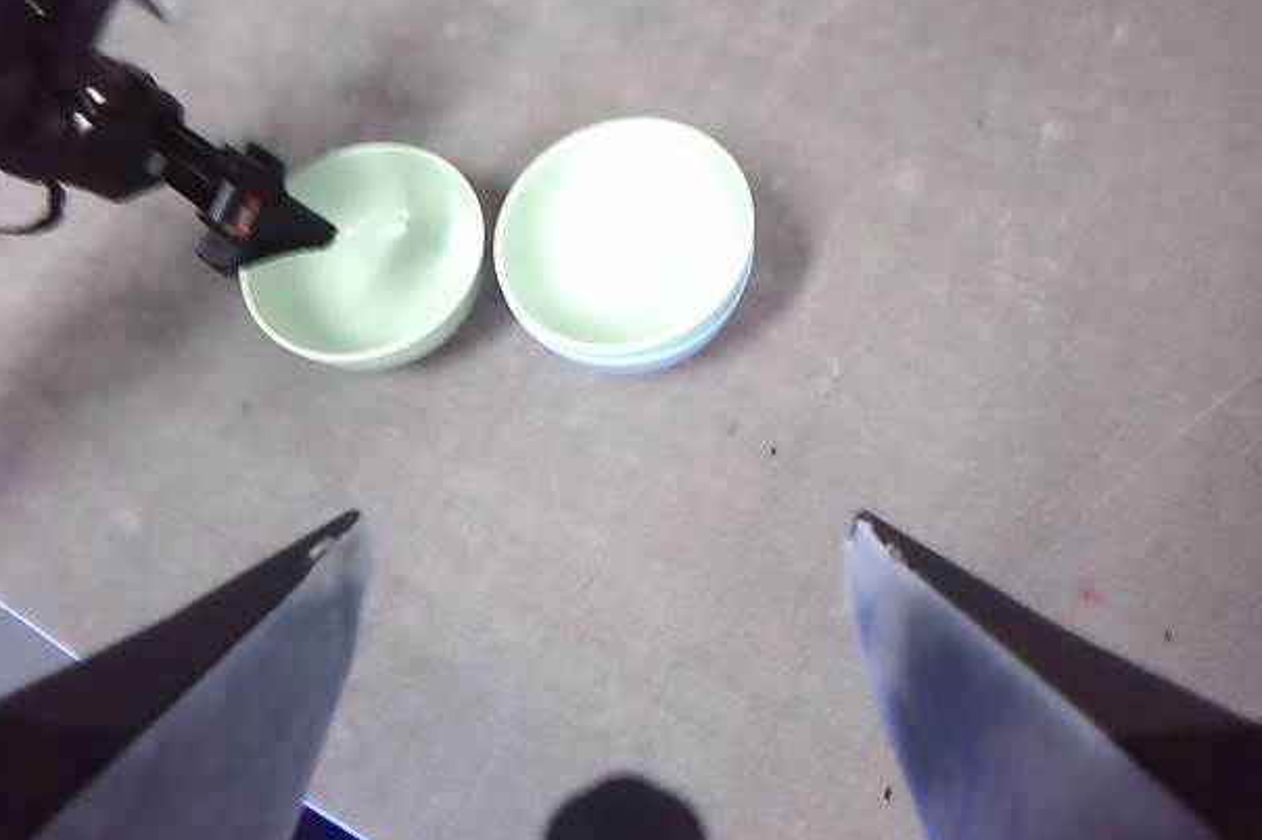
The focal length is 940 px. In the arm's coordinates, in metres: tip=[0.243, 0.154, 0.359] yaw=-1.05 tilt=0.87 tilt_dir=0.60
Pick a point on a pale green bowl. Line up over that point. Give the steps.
Pale green bowl: at (377, 299)
Where the gripper would land: (672, 767)
Gap right in the image ≈ -0.165 m
Gap up in the image ≈ 0.249 m
Image right, in the arm's axes = (cos(yaw), sin(yaw)) = (cos(-1.05), sin(-1.05)) = (0.498, -0.867)
Image up, in the arm's axes = (-sin(yaw), cos(yaw)) = (0.867, 0.498)
Move = gap right × image right + gap up × image up = -0.165 × (0.498, -0.867) + 0.249 × (0.867, 0.498) = (0.134, 0.267) m
Goal = tip + move = (0.243, 0.154) + (0.134, 0.267) = (0.377, 0.421) m
Distance to move = √(0.134² + 0.267²) = 0.299 m
Lined up already (within 0.02 m)? 0.299 ≥ 0.02, so no
